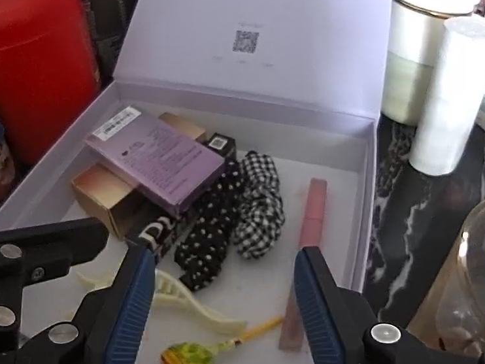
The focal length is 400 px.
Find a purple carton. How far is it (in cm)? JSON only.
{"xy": [172, 167], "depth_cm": 25.9}
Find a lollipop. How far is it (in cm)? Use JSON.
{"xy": [187, 362], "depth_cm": 19.1}
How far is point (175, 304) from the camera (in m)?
0.231
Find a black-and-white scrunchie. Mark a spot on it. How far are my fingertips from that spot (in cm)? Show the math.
Where the fingertips would meet: at (227, 260), depth ≈ 12.9 cm
Black-and-white scrunchie: at (259, 227), depth ≈ 24.9 cm
Forward = object depth - fingertip depth = 24.9 - 12.9 = 12.0 cm
Right of the fingertips ≈ 2.1 cm
Down from the fingertips ≈ 1.2 cm
Total distance = √(forward² + right² + down²) = √(12.0² + 2.1² + 1.2²) = 12.2 cm
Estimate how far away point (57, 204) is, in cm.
28.8
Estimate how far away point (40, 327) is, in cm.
22.8
